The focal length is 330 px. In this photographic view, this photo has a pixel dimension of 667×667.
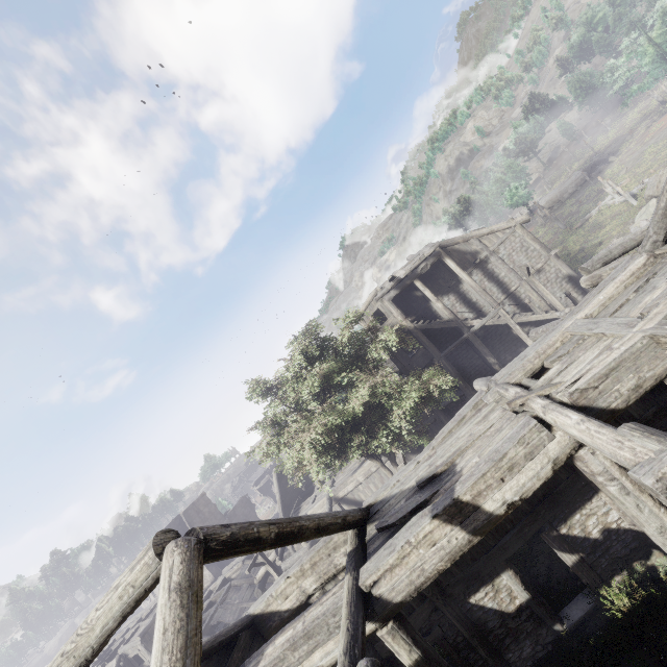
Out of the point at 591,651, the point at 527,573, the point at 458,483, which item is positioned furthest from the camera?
the point at 527,573

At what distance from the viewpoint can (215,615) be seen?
2512 centimetres

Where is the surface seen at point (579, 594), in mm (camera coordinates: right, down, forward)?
(6369, 6746, 8617)

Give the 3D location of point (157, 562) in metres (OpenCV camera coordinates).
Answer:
(-2.11, 2.74, 4.00)

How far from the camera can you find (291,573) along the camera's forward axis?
881 cm

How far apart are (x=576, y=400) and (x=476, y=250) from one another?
19182 mm

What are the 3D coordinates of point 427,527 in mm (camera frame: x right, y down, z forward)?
(1669, 3440, 5902)

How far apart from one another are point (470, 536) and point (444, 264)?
65.1 feet

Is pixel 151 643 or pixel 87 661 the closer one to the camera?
pixel 87 661

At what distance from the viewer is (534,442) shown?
5691 millimetres

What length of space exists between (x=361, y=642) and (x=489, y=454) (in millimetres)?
3634

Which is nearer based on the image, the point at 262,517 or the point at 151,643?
the point at 151,643

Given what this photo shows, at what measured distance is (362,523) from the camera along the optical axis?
7863 millimetres

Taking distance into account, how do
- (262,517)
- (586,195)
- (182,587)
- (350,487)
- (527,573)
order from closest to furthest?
(182,587)
(527,573)
(350,487)
(586,195)
(262,517)

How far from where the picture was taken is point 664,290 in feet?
19.6

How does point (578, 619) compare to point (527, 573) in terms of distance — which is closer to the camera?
point (578, 619)

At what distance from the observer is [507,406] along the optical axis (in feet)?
21.7

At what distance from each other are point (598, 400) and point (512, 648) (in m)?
7.48

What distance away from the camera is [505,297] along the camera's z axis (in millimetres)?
22344

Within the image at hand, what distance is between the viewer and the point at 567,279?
21.8 meters

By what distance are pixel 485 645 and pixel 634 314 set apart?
8.79 metres

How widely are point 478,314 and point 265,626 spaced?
802 inches

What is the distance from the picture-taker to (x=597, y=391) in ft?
18.3
